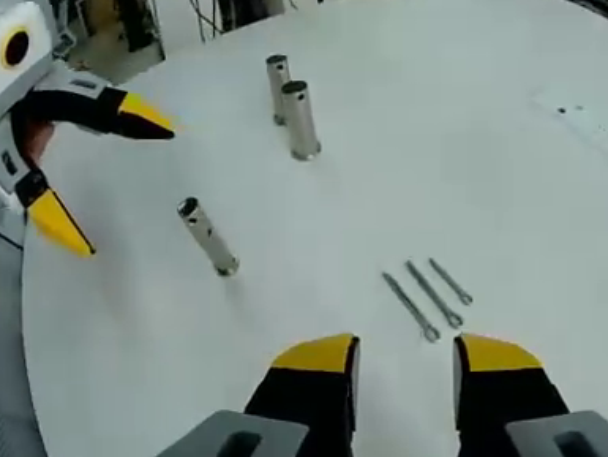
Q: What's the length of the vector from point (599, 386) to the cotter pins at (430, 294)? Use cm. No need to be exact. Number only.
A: 13
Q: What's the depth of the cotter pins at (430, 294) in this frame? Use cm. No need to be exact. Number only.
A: 19
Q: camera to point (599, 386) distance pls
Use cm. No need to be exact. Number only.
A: 12
